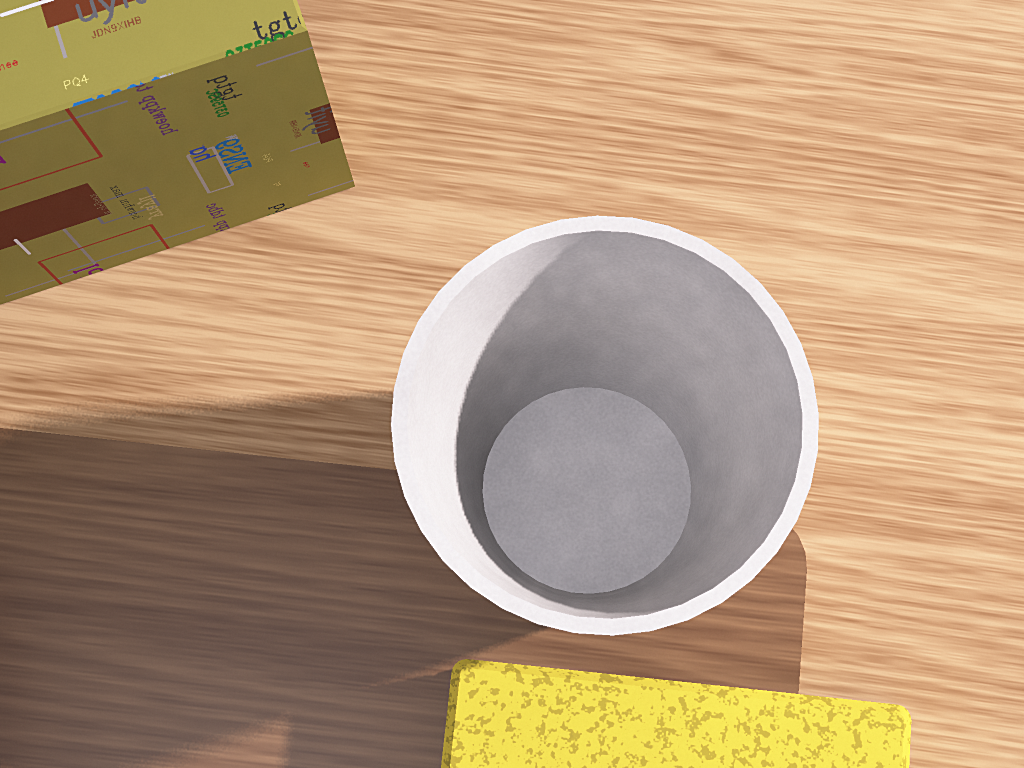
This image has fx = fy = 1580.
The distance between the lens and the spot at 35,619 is 38.0 centimetres.
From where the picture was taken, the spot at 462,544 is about 30.9 centimetres away.
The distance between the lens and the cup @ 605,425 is 38.5 centimetres.
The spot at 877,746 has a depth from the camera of 34.1 centimetres.
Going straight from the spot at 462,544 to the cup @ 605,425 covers 8.5 centimetres.
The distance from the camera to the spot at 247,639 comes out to 37.8 centimetres.
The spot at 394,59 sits 41.1 centimetres from the camera.
